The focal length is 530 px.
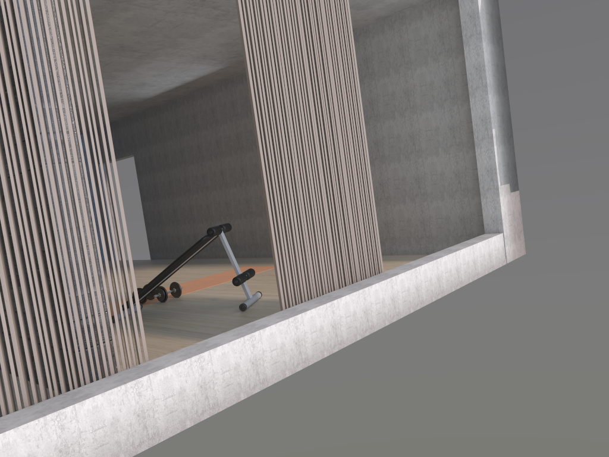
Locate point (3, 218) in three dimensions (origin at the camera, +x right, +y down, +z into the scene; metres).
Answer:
(-1.20, -0.04, 2.11)

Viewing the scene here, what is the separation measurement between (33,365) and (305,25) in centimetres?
279

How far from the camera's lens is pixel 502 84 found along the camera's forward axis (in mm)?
5361

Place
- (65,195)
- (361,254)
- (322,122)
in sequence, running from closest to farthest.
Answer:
(65,195) < (322,122) < (361,254)

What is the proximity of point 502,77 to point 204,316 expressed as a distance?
12.4 ft

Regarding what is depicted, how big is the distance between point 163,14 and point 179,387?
3.81 metres

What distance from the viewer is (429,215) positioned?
6079 millimetres

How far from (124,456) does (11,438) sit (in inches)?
18.6

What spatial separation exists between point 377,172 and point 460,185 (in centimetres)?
109

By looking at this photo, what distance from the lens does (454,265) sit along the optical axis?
14.5 feet

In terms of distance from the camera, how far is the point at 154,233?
33.0 ft

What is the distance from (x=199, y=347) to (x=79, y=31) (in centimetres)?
158

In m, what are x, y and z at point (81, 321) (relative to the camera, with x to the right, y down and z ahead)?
(-1.19, 0.50, 2.83)

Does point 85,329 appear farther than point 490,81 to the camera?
No

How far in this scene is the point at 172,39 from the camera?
5.75m

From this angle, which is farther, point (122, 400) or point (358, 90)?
point (358, 90)

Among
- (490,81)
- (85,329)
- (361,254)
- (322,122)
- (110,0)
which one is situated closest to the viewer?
(85,329)

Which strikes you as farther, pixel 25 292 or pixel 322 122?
pixel 322 122

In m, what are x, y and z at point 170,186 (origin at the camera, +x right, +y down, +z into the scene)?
(-2.40, -0.75, 9.46)

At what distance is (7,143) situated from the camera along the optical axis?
7.05ft

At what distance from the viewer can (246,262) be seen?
7847 mm

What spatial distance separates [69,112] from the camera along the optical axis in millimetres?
2321

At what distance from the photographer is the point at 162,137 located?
9.41 m
